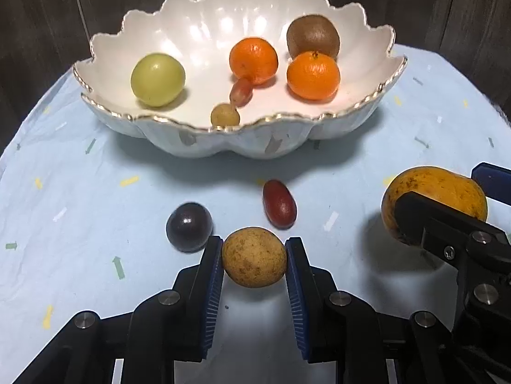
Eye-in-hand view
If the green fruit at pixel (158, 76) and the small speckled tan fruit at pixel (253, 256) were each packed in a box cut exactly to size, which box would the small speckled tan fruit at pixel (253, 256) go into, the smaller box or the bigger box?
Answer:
the smaller box
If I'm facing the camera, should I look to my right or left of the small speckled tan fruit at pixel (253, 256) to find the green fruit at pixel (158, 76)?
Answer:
right
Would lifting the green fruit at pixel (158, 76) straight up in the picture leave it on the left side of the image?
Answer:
yes
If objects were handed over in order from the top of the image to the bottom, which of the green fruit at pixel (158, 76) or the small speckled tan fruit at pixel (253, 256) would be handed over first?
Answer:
the green fruit
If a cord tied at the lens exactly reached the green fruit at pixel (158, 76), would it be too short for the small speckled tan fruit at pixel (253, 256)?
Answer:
no
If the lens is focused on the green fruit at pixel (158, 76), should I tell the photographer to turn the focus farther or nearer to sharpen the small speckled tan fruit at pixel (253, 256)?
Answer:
nearer
